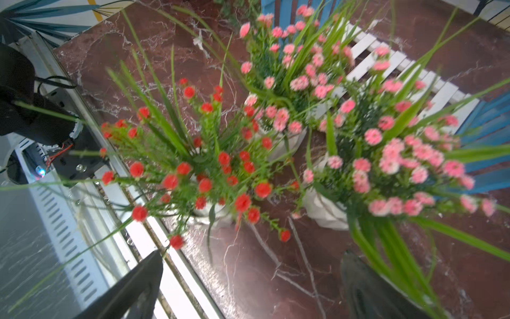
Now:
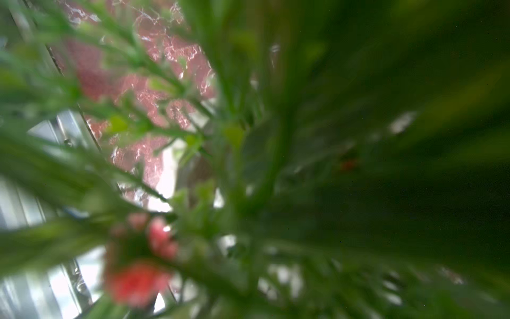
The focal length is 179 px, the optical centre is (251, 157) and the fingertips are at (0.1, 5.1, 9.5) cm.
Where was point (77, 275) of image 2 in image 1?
[128, 237]
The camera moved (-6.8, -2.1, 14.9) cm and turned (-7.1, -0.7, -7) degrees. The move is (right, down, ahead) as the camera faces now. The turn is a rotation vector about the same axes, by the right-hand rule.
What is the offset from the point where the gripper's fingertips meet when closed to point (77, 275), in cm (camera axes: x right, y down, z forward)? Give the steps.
Same point in image 1: (128, 237)
Lens distortion: small
Corrected for the turn = (128, 237) rotated by (7.1, 0.7, 7) degrees = (129, 197)
Parallax in y = 197 - 275 = -78 px
Pixels from centre = 197 - 157 = 40 px
Depth = (focal length · move down - pixels from centre · move ahead) / parallax = (179 · (-2.1) - 40 · 14.9) / (-78) = (-375.9 - 596) / (-78) = -971.9 / (-78) = 12.5 cm
Right of the camera ≈ -12.1 cm
Down from the camera ≈ 7.7 cm
From the fingertips = (right, down, depth) - fingertips = (-12.1, 7.7, 12.5) - (0.1, 5.1, 9.5) = (-12.2, 2.6, 3.0) cm
Would the fingertips close on that exact spot? no
